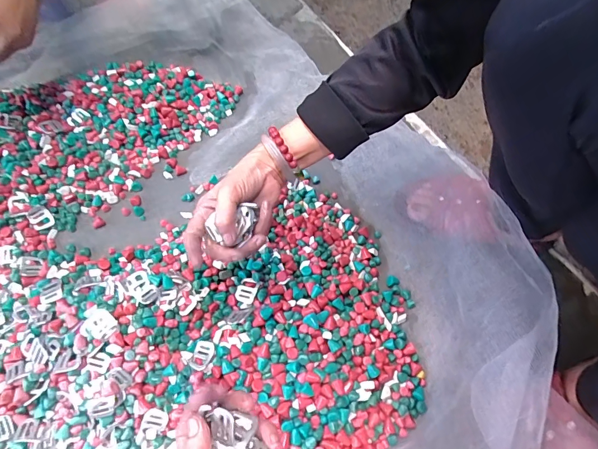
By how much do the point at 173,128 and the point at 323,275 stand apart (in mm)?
335

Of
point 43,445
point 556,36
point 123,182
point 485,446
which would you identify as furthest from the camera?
point 123,182

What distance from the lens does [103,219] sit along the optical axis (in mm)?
542

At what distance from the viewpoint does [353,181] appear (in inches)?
22.94

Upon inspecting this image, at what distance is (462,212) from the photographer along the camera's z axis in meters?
0.506

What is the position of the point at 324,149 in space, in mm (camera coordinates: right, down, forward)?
(29, -84, 420)

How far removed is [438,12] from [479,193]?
0.897 feet

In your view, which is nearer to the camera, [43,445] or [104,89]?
[43,445]

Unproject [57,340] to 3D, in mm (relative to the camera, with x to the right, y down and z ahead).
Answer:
(-275, 132, 429)

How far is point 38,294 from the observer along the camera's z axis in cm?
47.4

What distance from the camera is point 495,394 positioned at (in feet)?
1.226

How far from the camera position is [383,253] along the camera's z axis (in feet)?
1.717

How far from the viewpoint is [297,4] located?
2.514 feet

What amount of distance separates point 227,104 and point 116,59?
226 millimetres

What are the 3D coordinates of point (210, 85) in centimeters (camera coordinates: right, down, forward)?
(-15.2, -23.8, 64.4)

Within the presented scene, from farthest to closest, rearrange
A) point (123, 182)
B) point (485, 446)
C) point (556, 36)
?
point (123, 182) > point (485, 446) > point (556, 36)

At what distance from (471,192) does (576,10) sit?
1.159 feet

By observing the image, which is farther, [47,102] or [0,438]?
[47,102]

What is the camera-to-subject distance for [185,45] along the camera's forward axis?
641 mm

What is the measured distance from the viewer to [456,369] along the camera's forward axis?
43.0 centimetres

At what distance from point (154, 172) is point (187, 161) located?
0.174ft

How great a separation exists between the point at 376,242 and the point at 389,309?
0.094 metres

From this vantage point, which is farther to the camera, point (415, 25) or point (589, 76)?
point (415, 25)
